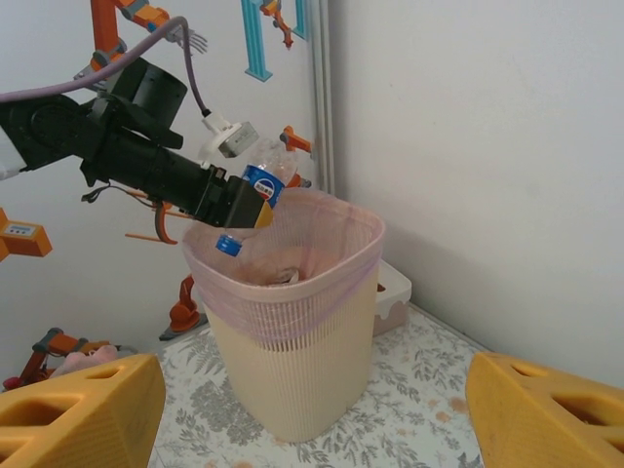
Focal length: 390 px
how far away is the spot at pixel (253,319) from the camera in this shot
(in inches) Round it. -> 17 in
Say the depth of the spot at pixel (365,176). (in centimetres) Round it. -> 92 cm
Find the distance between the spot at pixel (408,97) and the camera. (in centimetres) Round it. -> 74 cm
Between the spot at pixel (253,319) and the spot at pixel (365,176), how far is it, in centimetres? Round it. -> 57 cm
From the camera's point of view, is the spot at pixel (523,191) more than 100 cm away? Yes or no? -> no
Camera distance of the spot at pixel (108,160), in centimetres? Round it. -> 38 cm
